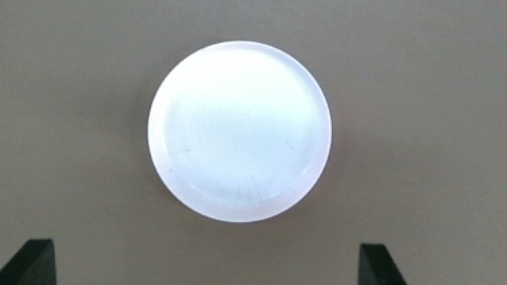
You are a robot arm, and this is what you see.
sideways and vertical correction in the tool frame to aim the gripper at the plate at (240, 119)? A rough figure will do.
1 cm right, 4 cm down.
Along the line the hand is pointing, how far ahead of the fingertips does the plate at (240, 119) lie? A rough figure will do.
37 cm.
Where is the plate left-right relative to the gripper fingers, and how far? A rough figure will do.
1 cm right.
